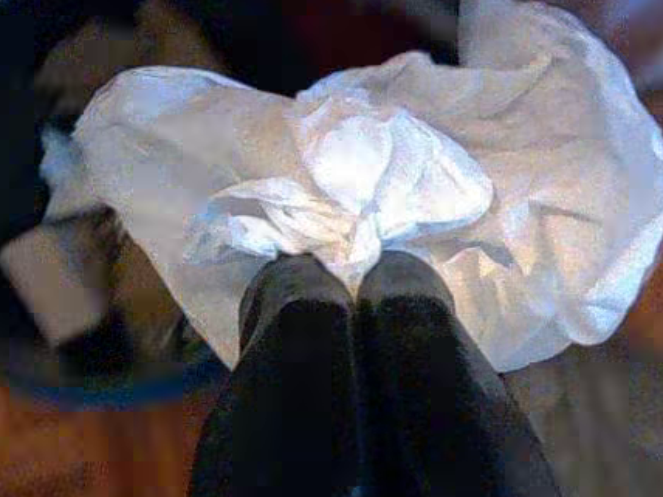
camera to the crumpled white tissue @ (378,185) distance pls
The crumpled white tissue @ (378,185) sits about 9.7 centimetres away.

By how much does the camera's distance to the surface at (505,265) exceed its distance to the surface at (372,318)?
That's about 3.8 centimetres.

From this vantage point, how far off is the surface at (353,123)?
It's roughly 10.0 centimetres from the lens.

